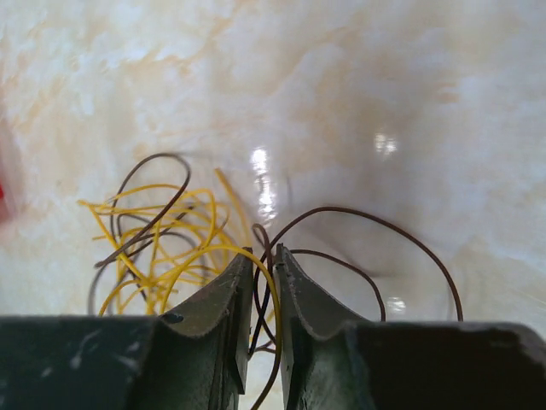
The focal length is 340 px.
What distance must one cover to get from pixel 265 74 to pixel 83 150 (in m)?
0.15

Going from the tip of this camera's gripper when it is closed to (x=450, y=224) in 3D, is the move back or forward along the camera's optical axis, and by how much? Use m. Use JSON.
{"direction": "back", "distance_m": 0.019}

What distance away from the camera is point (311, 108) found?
0.480 ft

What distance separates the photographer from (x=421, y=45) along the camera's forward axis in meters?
0.12

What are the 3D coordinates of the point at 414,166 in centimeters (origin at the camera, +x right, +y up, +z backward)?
(5.6, 1.6, -13.2)

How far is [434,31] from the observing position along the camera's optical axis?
0.390 ft

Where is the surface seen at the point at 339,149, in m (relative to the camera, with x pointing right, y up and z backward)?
(0.029, 0.025, -0.144)

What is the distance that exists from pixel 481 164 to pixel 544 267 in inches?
1.69

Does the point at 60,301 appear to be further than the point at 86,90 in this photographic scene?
Yes

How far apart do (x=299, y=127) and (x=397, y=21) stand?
0.182 ft

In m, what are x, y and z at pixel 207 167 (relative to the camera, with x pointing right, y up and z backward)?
(-0.035, 0.022, -0.180)

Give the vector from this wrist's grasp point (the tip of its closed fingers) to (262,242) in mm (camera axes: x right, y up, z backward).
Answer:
(-2, 2, -24)

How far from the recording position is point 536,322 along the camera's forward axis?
0.12 meters

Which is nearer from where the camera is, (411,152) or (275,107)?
(411,152)

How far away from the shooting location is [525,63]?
4.29 inches

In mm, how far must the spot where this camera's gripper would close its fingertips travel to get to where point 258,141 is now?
54

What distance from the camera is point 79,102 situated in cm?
22.0

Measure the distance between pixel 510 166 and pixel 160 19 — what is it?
0.578 ft

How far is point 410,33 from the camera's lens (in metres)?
0.12

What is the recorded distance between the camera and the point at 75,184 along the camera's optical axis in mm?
241

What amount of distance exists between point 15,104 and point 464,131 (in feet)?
1.01

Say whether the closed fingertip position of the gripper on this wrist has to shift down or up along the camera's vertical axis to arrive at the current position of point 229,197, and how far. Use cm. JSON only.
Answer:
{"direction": "up", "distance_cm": 2.6}

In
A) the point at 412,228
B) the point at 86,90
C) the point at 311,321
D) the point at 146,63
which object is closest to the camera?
the point at 311,321

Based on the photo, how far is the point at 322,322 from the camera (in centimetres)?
7.1

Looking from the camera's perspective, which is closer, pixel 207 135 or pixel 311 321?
pixel 311 321

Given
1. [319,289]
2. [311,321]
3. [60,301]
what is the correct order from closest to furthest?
1. [311,321]
2. [319,289]
3. [60,301]
